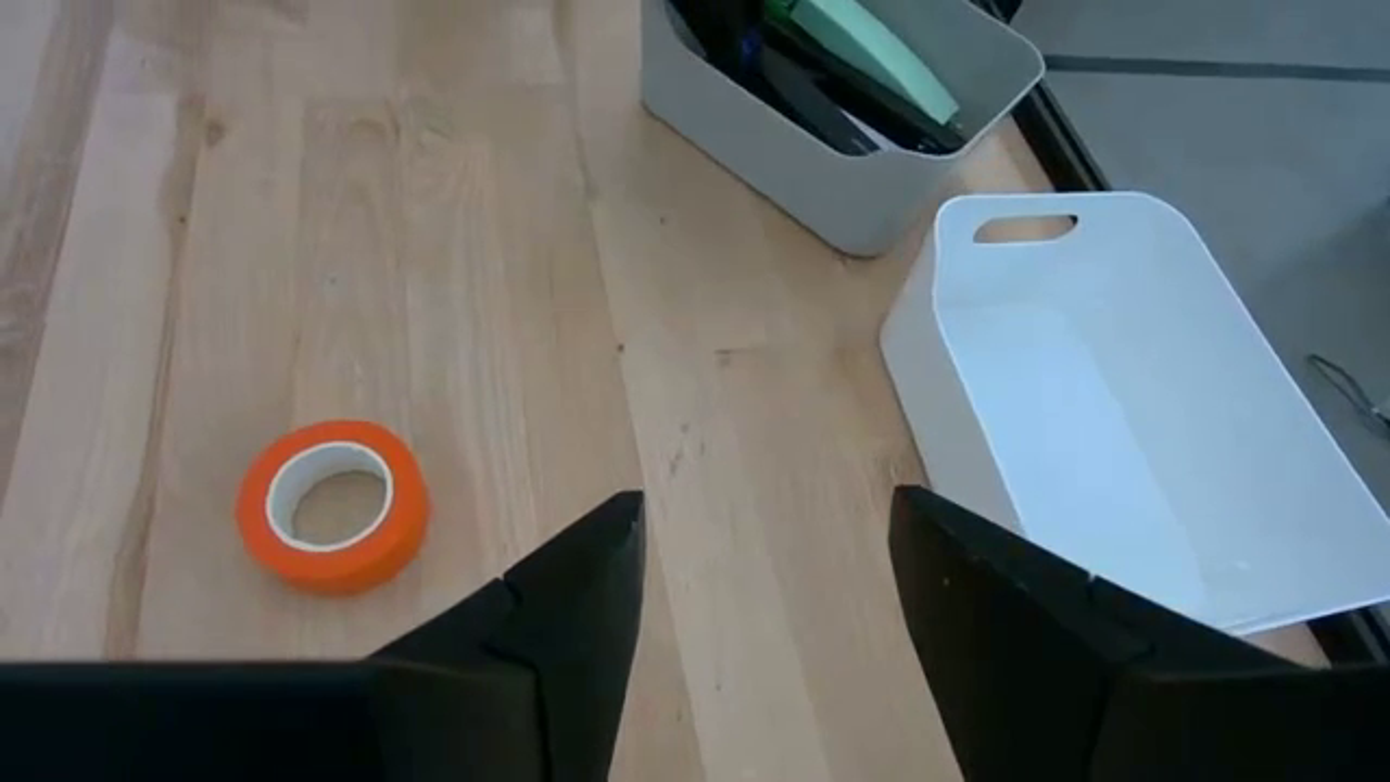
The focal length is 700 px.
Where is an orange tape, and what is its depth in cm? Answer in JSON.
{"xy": [326, 448], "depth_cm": 26.1}
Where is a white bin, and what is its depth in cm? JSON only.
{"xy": [1117, 426], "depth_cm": 35.9}
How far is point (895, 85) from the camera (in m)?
0.396
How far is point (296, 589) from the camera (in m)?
0.258
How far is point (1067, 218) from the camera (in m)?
0.352
